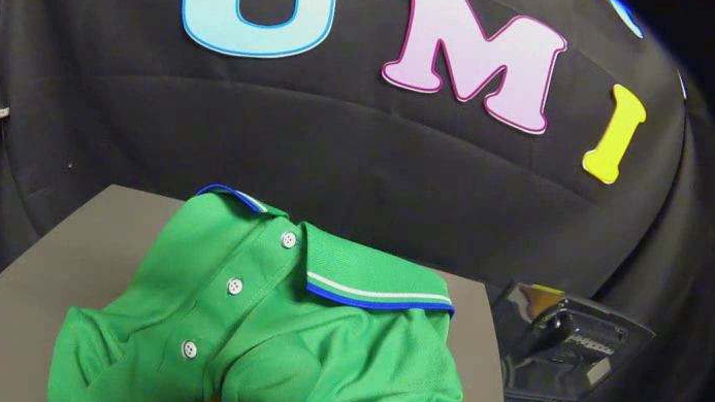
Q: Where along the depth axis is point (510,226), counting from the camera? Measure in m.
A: around 0.846 metres
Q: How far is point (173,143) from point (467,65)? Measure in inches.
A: around 27.8 inches
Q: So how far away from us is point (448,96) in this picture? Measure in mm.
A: around 679 millimetres
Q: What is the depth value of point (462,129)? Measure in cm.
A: around 71.7 centimetres
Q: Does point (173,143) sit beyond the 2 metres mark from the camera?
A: no
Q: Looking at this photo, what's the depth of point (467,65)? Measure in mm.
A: around 636 millimetres
